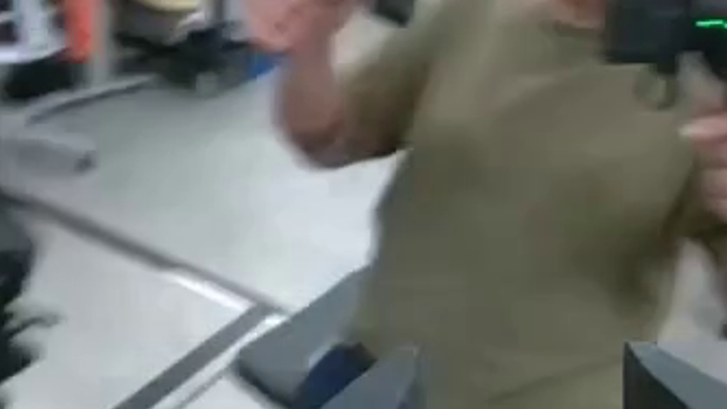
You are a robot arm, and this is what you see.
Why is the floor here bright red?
It isn't red; it's pale grey or white.
I'm trying to figure out how much farther back pixel column 210, row 38 is than pixel column 538, row 242. Any idea?
265.5 centimeters
How far off is the olive shirt located at column 512, row 268 from whoever took this picture?
61.0 centimeters
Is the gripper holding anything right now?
No, it doesn't appear to be.
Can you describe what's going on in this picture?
A person in an olive top, with their face out of view, has one arm raised and a dark device near their other hand. They are in an indoor space with a pale floor crossed by dark strips, and there is blurry equipment in the background. Grey gripper parts show at the bottom, and the whole image is blurred.
